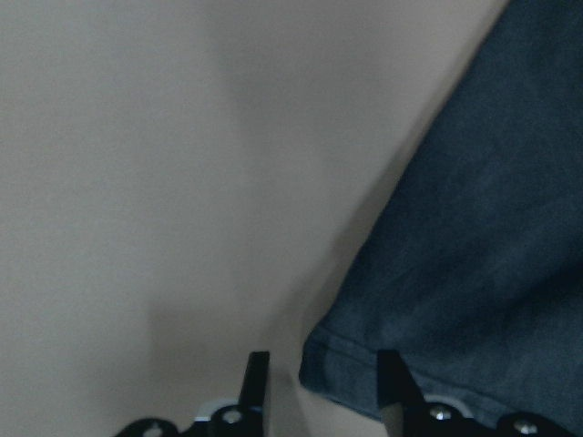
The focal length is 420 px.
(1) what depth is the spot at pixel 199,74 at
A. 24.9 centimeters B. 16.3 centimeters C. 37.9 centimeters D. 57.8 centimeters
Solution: B. 16.3 centimeters
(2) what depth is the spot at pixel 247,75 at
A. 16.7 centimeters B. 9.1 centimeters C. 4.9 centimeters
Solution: A. 16.7 centimeters
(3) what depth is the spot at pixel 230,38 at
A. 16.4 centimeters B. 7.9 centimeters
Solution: A. 16.4 centimeters
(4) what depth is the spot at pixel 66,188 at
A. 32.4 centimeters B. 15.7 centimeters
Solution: B. 15.7 centimeters
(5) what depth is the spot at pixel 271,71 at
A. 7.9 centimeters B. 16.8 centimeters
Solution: B. 16.8 centimeters
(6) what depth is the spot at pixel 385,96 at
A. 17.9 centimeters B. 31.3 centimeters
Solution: A. 17.9 centimeters
